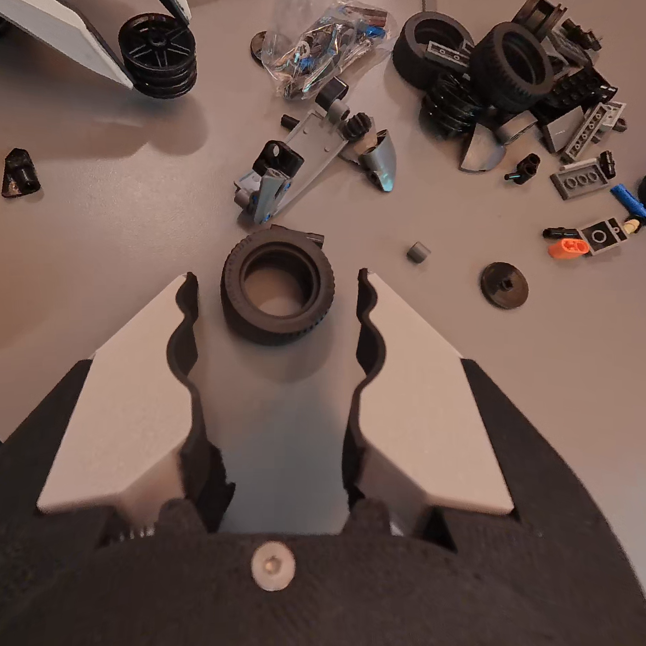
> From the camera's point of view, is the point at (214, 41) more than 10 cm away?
Yes.
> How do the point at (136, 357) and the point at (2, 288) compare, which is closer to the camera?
Pretty sure it's the point at (136, 357).
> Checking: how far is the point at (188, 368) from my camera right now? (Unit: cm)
10.2 cm.
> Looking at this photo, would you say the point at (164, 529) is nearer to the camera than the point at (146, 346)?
Yes.
